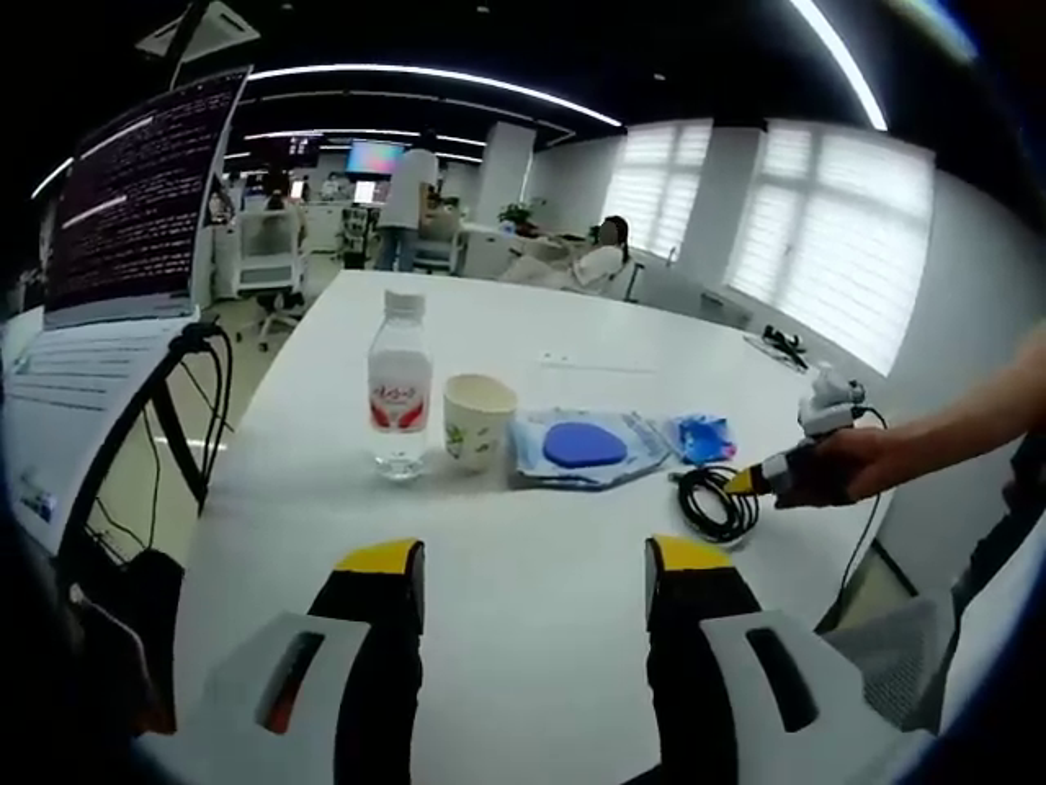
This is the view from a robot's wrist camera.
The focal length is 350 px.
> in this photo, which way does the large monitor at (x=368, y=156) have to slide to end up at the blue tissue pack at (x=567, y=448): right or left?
Right
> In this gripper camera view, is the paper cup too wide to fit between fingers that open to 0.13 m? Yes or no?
No
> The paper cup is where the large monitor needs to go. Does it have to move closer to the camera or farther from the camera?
Closer
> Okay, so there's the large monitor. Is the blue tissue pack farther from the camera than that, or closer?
Closer
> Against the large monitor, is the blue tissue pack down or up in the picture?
Down
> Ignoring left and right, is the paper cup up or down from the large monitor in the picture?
Down
